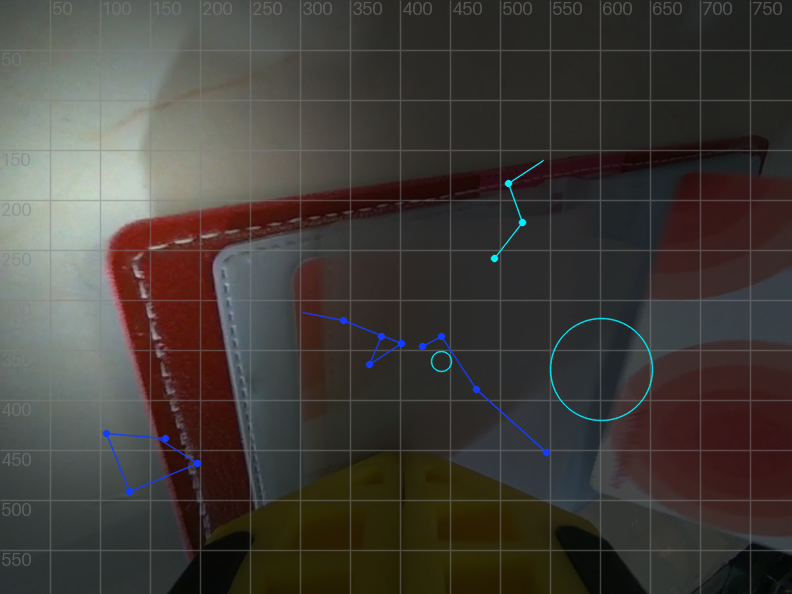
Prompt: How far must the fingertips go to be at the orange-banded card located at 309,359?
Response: around 0.034 m

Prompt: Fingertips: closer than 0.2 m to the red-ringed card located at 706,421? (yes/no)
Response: yes

